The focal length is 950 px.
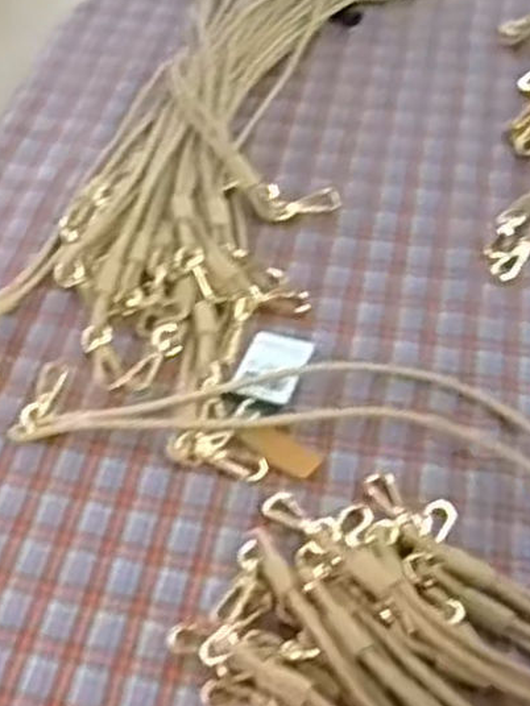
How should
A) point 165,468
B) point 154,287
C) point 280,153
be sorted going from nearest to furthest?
point 165,468, point 154,287, point 280,153

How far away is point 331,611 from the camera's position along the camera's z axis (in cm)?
35.6

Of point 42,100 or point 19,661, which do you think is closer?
point 19,661

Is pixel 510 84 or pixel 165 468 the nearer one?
pixel 165 468

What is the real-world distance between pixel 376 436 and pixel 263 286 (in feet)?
0.353

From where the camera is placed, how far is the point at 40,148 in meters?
0.579

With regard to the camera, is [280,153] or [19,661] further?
[280,153]

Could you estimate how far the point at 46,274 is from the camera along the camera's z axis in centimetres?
49.6

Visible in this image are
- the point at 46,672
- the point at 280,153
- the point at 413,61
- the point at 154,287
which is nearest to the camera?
the point at 46,672

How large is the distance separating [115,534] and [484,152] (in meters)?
0.320

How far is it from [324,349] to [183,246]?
93 millimetres

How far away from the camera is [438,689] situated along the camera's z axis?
0.341 metres

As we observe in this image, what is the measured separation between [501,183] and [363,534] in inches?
9.85

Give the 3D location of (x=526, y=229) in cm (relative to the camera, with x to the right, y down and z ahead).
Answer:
(14.3, -6.7, 52.1)

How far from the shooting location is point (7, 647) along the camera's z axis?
1.229 feet

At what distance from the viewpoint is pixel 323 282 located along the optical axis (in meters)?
0.502

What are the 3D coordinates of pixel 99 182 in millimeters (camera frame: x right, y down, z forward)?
(-94, -97, 534)

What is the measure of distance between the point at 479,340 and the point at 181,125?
21.3cm

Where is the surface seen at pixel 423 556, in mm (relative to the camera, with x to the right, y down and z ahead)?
(65, 84, 390)

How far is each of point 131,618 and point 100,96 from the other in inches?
14.17

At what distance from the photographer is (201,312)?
46.9cm

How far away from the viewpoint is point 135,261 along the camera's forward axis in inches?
19.35

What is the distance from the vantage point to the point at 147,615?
0.383 metres
